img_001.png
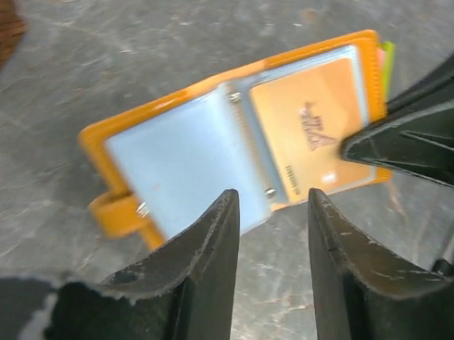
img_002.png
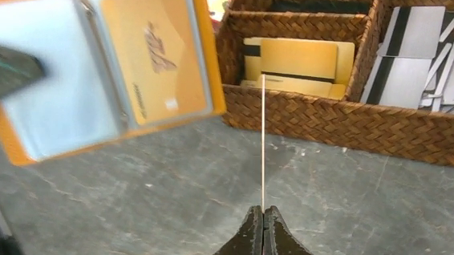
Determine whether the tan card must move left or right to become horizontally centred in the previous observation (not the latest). left
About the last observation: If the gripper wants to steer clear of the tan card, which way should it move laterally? right
